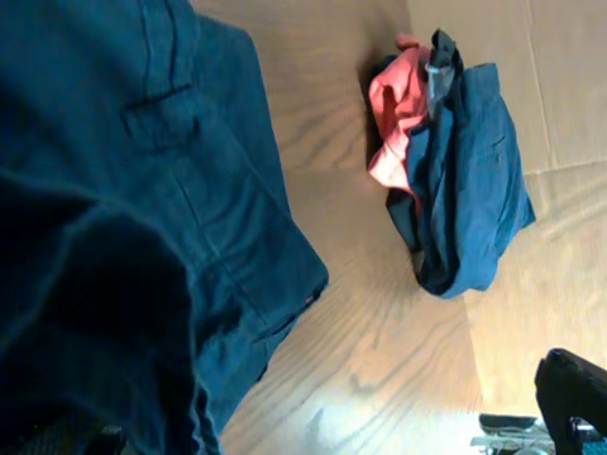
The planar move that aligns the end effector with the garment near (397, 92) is six centimetres right and one centimetre up.
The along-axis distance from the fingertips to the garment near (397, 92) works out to forty centimetres.
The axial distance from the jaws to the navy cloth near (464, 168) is thirty-five centimetres.
